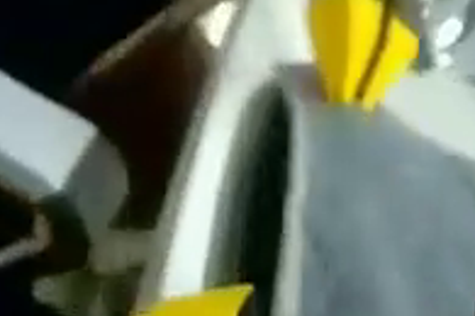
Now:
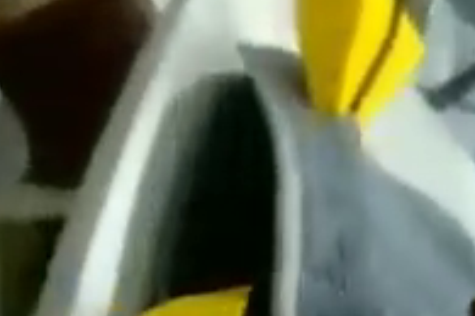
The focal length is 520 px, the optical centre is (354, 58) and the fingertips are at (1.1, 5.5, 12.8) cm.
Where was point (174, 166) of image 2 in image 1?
[240, 175]
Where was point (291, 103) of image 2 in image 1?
[315, 113]
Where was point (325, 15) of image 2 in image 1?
[329, 35]
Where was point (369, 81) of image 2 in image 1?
[364, 84]
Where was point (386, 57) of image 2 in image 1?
[378, 62]
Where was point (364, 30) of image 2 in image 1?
[356, 43]
